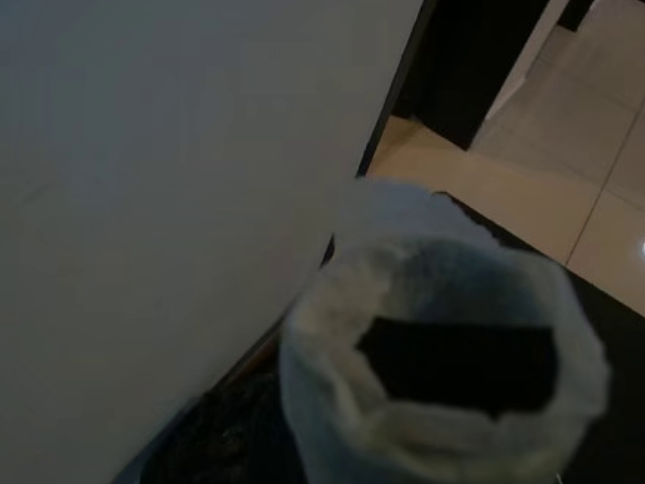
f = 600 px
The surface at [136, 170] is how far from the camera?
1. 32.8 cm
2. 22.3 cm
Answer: 1
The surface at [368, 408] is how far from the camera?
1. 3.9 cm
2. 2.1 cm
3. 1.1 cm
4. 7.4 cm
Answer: 4
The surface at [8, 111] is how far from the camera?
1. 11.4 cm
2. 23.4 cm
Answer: 2
